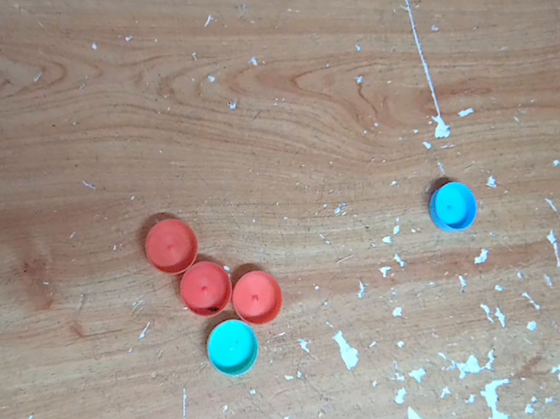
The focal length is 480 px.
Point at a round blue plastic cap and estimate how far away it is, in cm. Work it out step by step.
Pixel: (235, 347)
Endpoints: (214, 328), (252, 366)
Size in the image = √((252 - 214)² + (366 - 328)²) = 54 px
Actual size ≈ 2.7 cm
Distance = focal length · actual size / size in the image = 480 · 2.7 / 54 = 24.0 cm
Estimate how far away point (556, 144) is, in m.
0.302
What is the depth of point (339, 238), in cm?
26.8
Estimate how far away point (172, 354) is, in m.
0.244
